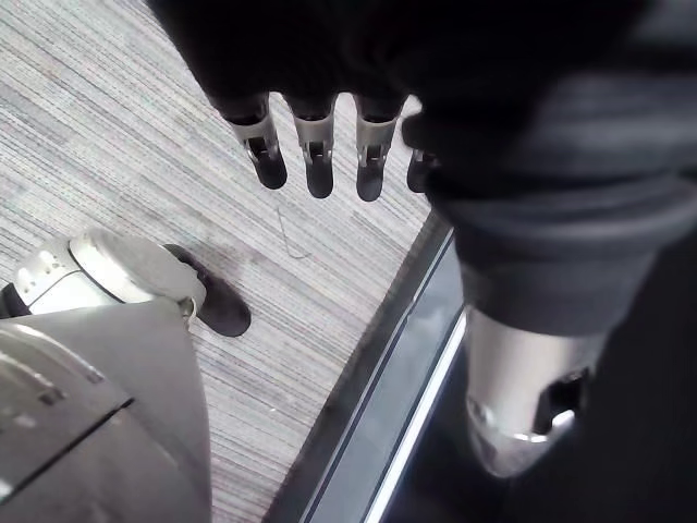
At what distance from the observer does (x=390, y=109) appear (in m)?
0.116

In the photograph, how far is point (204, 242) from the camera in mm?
561

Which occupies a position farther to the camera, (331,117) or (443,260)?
(443,260)

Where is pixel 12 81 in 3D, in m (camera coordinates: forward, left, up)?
(0.477, 0.510, 0.279)

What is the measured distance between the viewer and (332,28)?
64 millimetres

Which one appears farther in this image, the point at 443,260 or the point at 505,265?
the point at 443,260

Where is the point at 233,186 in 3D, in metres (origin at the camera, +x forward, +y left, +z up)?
(0.585, 0.220, 0.148)

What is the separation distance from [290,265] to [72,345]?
481 millimetres

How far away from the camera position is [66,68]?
50.5 centimetres

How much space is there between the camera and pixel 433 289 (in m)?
0.563

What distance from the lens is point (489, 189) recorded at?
0.063 metres

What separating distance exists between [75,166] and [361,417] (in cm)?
57.4

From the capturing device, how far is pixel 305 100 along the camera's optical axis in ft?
0.323

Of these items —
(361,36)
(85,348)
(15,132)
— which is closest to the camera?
(361,36)

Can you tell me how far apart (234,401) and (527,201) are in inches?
23.58

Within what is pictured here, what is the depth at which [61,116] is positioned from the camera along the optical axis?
0.498 meters

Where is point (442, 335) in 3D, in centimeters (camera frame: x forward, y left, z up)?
(55.9, -14.3, -10.8)

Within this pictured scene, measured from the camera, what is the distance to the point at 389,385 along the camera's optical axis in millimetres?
518

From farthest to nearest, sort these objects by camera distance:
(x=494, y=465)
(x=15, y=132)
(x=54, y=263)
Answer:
(x=15, y=132)
(x=54, y=263)
(x=494, y=465)

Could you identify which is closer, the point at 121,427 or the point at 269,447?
the point at 121,427

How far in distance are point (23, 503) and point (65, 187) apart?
58.5cm

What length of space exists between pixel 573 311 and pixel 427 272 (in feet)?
1.645

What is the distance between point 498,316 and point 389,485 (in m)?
0.511
